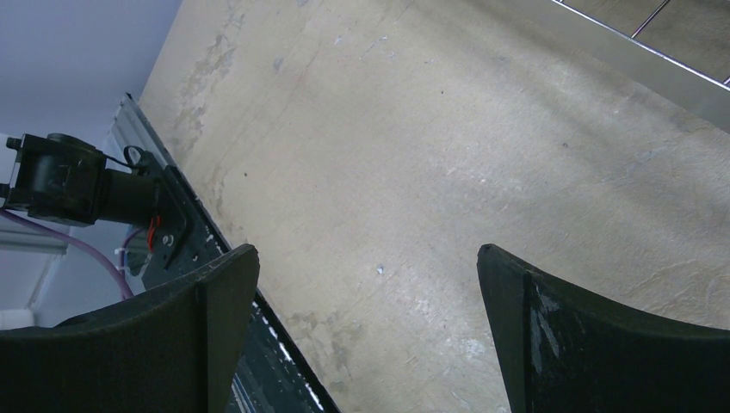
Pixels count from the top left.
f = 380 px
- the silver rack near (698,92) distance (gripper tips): 169mm
